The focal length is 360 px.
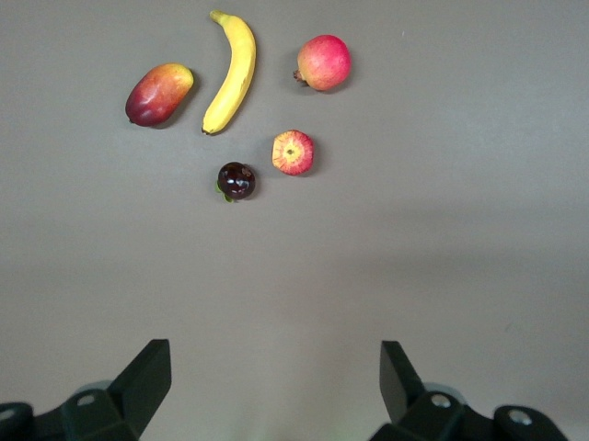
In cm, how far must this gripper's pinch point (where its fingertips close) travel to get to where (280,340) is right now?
50.9

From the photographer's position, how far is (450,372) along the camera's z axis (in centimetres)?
64.1

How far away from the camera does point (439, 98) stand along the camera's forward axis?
0.570 metres

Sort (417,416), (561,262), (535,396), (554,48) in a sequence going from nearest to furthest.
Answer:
(417,416), (554,48), (561,262), (535,396)

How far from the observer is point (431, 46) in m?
0.559

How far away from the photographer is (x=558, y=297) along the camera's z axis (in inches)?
23.92

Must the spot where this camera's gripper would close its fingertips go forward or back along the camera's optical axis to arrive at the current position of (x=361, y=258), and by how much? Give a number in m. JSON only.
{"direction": "forward", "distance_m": 0.453}

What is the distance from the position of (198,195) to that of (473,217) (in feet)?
1.536

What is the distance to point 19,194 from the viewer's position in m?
0.633

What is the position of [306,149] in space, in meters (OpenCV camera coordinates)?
(0.014, -0.113, 0.535)

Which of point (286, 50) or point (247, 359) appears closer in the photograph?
point (286, 50)

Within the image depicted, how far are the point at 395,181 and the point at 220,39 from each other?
14.50 inches

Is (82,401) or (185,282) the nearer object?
(82,401)

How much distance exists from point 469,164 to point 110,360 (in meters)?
0.738

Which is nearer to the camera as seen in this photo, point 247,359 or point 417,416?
point 417,416

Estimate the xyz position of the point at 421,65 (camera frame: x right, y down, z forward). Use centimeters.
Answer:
(19.7, -25.3, 56.4)

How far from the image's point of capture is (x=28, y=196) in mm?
633

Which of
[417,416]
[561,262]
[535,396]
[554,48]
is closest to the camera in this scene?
[417,416]

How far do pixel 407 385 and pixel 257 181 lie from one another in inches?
20.39

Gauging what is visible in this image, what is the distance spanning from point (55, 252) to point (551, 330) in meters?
0.897

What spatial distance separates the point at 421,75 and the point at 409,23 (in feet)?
0.271

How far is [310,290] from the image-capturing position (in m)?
0.632

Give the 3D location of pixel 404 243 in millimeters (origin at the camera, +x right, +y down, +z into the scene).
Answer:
(183, 33, 609)

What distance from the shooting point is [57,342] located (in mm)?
675

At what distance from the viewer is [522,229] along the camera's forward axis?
593mm

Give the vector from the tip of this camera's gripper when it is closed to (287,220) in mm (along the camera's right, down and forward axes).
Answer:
(-7, -68, 451)

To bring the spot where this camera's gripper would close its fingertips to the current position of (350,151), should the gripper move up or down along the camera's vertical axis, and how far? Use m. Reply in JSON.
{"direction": "up", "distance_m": 0.184}
